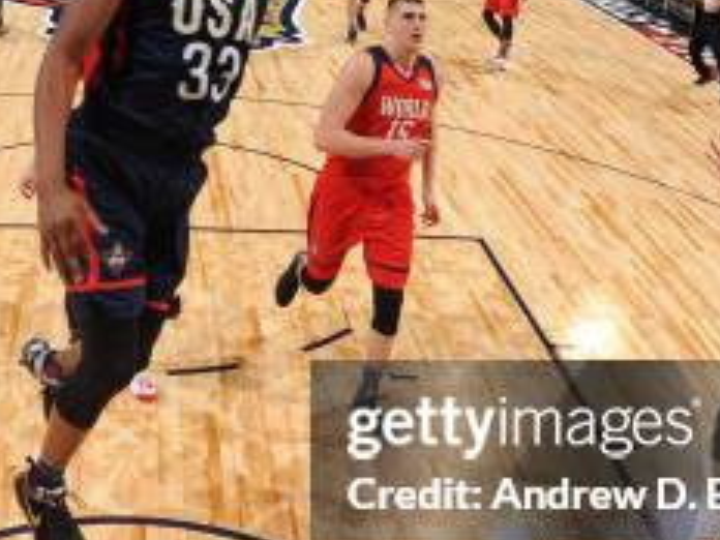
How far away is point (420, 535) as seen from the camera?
5192 mm

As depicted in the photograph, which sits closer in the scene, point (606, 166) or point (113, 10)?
point (113, 10)

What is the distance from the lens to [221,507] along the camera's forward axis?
16.8ft

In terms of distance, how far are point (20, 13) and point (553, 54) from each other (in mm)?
6607

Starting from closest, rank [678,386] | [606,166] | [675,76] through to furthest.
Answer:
[678,386] < [606,166] < [675,76]

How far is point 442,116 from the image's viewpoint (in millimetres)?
11434

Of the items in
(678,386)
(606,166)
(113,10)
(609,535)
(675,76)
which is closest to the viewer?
(113,10)

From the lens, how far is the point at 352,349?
662cm

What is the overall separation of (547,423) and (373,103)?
1853mm

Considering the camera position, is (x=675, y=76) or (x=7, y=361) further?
(x=675, y=76)

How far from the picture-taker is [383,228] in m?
5.71

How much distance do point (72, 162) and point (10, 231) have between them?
4322 millimetres

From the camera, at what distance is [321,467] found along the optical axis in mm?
5510

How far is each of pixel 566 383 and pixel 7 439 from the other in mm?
2963

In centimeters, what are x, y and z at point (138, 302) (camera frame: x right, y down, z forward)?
(-72, 11, 375)

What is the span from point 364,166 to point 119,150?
7.02ft

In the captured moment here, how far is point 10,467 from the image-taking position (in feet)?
17.2

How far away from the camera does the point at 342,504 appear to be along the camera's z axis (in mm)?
5294

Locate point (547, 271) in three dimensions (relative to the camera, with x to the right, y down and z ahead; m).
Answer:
(1.19, 0.01, 8.04)

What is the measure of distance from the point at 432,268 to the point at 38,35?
7.46 meters

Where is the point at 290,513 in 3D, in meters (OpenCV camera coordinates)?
(-0.31, 1.06, 5.17)

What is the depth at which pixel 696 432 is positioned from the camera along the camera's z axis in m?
6.38
